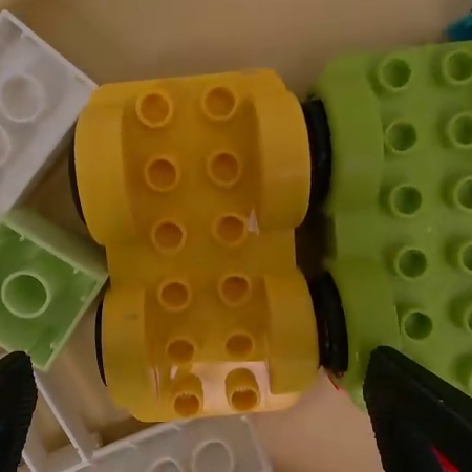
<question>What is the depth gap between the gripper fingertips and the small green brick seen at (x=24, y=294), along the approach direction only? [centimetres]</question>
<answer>About 2.4 centimetres</answer>
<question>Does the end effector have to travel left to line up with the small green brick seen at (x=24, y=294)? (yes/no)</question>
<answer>Yes</answer>
